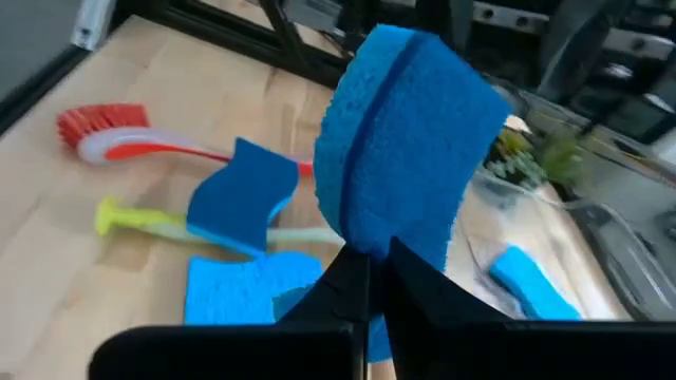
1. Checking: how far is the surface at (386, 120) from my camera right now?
8.8 centimeters
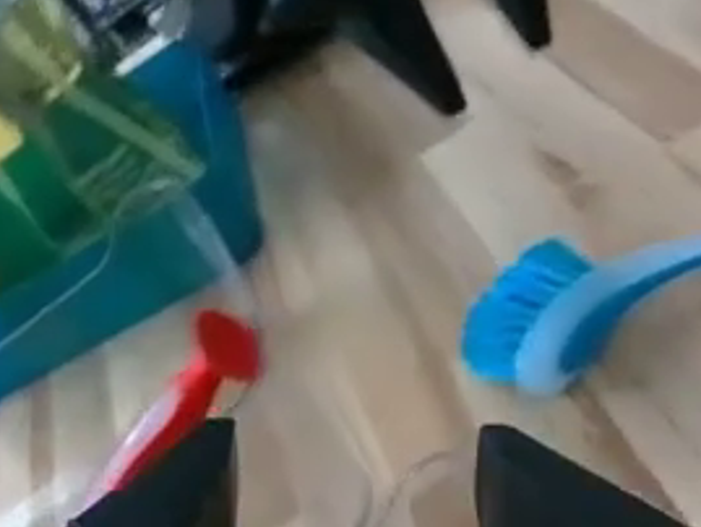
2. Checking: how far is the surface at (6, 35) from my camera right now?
42.9 centimeters
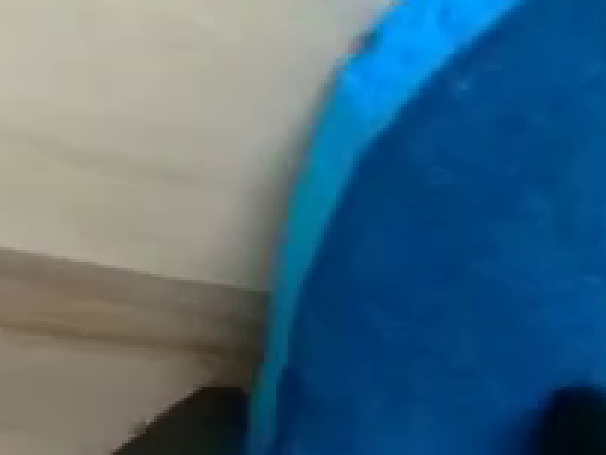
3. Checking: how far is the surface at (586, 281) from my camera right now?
9.3 centimeters
